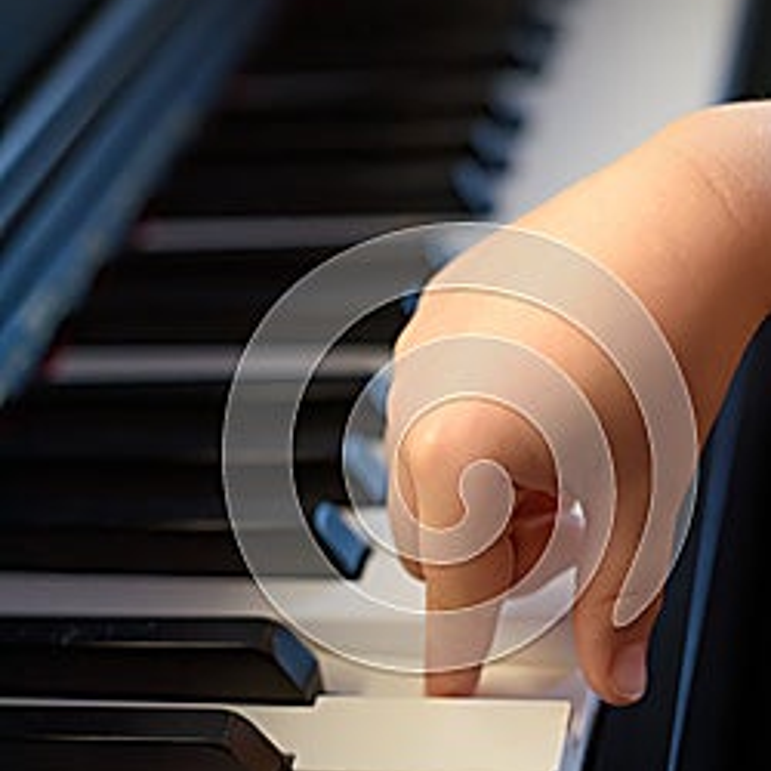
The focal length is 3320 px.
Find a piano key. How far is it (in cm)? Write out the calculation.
Location: (420, 738)
Opposite edges: (242, 713), (562, 741)
Size in pixels = √((562 - 242)² + (741 - 713)²) = 321 px
Physical size ≈ 5.7 cm
Depth = focal length · physical size / size in pixels = 3320 · 5.7 / 321 = 59.0 cm
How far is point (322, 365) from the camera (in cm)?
69.8
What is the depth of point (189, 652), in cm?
60.7
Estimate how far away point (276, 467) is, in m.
0.658
